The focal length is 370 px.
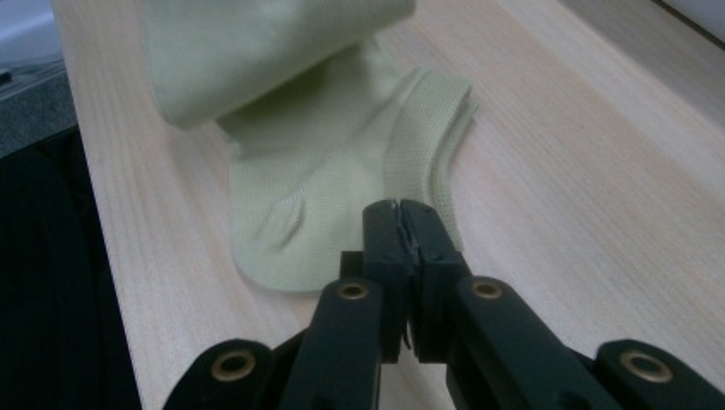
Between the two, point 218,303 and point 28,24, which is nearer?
point 218,303

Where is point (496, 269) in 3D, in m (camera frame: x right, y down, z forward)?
(0.044, 0.021, 0.120)

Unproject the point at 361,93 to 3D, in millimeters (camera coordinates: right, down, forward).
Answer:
(0, -42, 140)

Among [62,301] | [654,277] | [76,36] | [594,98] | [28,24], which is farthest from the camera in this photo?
[28,24]

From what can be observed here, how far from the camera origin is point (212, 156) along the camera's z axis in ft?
0.48

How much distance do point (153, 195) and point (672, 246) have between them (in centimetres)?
18.3

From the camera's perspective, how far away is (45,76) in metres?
1.06

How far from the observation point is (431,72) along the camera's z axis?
14.3 cm

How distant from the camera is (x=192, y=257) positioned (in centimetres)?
13.1

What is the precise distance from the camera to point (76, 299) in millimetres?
217

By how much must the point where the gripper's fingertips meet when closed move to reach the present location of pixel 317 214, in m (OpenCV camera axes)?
(-0.023, -0.004, 0.005)

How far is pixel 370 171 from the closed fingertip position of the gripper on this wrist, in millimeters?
21

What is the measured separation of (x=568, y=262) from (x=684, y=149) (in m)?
0.06

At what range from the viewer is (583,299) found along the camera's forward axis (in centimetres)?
11.4

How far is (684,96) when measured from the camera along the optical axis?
0.461 feet

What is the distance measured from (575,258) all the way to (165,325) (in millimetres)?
135

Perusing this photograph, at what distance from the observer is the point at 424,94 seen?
0.433 ft

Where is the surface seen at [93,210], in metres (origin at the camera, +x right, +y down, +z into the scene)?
(-0.183, 0.004, 0.252)

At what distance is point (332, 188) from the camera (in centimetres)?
12.0

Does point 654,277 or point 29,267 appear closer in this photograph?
point 654,277

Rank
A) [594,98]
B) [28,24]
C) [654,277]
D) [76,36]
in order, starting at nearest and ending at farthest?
[654,277]
[594,98]
[76,36]
[28,24]

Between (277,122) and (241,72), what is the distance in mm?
24

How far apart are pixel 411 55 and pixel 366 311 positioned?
0.434 feet

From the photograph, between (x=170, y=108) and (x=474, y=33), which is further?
(x=474, y=33)

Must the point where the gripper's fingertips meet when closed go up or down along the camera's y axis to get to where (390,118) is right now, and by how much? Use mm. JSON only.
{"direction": "up", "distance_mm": 37}

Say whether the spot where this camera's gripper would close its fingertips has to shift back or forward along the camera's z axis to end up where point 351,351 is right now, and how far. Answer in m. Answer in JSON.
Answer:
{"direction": "back", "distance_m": 0.060}

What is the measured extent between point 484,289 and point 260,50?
97 mm
